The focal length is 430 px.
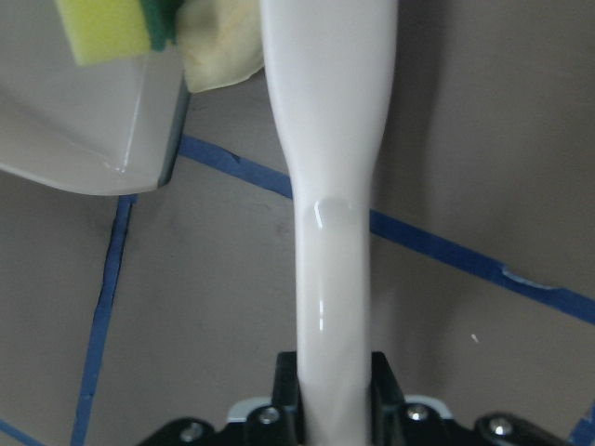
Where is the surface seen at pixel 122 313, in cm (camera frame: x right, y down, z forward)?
(-10.0, 5.2, 23.8)

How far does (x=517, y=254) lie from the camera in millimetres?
174

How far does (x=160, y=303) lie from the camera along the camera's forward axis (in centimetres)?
22.9

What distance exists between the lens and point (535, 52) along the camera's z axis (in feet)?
0.493

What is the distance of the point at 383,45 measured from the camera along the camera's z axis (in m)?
0.123

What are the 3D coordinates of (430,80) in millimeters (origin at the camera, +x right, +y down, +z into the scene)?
(49, -53, 164)

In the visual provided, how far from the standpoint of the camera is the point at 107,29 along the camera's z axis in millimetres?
164

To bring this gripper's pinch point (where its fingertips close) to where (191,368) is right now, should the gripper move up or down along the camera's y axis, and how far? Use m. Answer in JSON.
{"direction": "down", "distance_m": 0.021}

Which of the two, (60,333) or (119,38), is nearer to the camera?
(119,38)

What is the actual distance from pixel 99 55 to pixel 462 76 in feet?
0.461

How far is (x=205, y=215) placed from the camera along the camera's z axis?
20.8cm

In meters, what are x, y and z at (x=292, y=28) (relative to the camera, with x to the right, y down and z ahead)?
(-0.003, -0.054, 0.121)

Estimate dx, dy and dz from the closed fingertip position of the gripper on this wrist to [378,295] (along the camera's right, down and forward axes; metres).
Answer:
(0.024, -0.026, 0.036)

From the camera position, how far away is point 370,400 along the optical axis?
13.1 centimetres

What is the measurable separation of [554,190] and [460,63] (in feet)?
0.196

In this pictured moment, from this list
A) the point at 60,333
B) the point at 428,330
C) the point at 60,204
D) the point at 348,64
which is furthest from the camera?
the point at 60,333

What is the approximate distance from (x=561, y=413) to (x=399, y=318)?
0.263 ft

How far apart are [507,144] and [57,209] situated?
22.2cm

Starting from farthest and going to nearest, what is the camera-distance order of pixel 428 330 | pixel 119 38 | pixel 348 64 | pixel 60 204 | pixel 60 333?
pixel 60 333 → pixel 60 204 → pixel 428 330 → pixel 119 38 → pixel 348 64

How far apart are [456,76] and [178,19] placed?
0.375 ft

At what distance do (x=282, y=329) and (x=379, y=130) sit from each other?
12.3 cm

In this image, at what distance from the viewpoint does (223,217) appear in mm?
206

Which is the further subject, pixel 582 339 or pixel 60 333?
pixel 60 333

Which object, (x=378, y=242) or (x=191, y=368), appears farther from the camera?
(x=191, y=368)

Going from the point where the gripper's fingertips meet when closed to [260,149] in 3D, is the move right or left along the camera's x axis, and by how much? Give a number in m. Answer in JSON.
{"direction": "left", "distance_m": 0.030}

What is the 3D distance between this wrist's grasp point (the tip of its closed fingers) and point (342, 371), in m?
0.038

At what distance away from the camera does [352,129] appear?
4.84 inches
